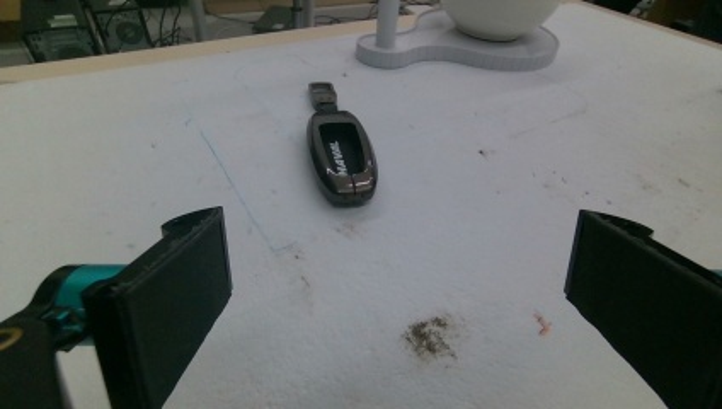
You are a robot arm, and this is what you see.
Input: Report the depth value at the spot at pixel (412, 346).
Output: 16.0 centimetres
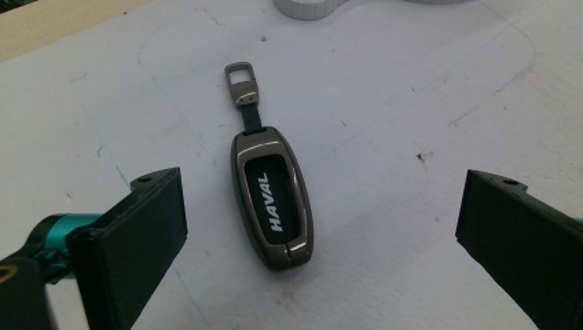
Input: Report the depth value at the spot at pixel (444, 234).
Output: 18.4 centimetres
